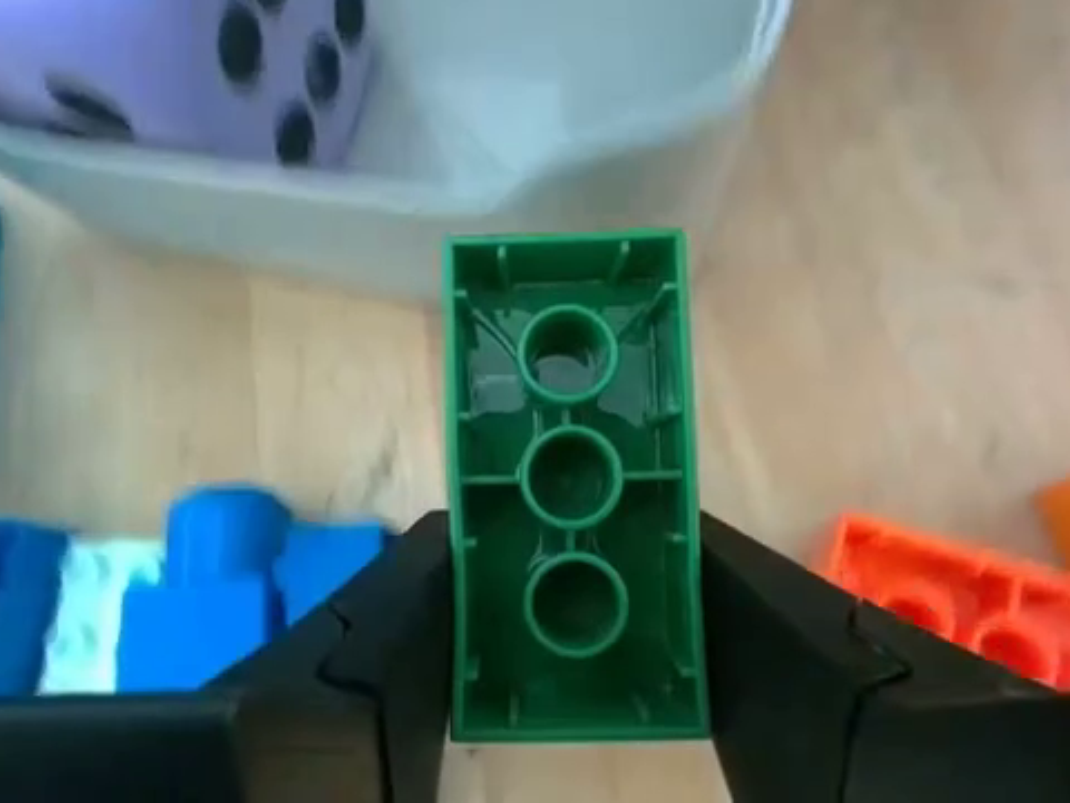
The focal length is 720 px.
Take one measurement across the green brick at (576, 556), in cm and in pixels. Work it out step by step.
Real size ≈ 6.2 cm
Edge pixels: (569, 234), (581, 738)
Size in pixels = √((581 − 569)² + (738 − 234)²) = 504 px
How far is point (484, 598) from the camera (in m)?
0.09
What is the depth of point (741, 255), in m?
0.17
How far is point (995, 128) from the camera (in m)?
0.17
